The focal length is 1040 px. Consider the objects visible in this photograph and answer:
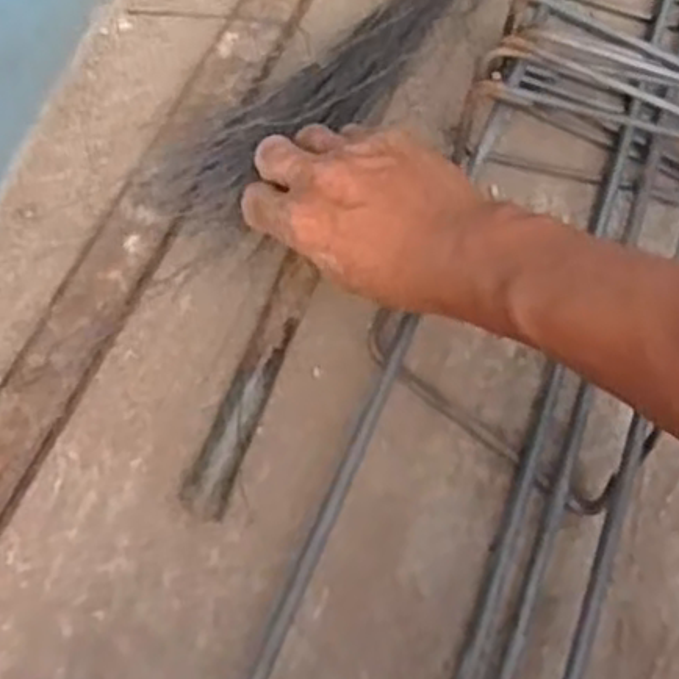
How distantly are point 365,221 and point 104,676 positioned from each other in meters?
0.25

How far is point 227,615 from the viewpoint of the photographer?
532 mm

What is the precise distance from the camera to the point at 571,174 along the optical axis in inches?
24.20

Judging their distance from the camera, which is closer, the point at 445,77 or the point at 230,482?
the point at 230,482

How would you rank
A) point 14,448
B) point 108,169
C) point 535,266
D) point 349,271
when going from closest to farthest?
point 535,266 < point 349,271 < point 14,448 < point 108,169

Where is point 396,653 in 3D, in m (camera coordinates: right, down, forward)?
(0.029, 0.149, 0.533)

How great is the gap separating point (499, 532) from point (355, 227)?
18.3cm

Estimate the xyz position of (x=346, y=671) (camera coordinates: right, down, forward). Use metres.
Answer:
(0.005, 0.156, 0.529)

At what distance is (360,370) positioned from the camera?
567 millimetres

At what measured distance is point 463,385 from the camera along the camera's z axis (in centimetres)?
57.4

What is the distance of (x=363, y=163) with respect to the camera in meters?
0.47

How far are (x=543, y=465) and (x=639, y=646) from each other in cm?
9.7

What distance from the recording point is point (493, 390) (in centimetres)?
57.3

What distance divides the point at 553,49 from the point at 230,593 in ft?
1.08

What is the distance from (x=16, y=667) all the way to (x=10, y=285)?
191mm

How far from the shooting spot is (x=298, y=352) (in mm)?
576

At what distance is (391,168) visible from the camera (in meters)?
0.47

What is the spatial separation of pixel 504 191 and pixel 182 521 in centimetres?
25.7

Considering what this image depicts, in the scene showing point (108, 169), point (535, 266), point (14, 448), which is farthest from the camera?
point (108, 169)

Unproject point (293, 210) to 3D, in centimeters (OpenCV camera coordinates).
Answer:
(-2.1, -5.9, 46.8)

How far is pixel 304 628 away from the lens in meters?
0.53

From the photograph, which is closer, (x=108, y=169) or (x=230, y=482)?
(x=230, y=482)

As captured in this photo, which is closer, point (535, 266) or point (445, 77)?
point (535, 266)
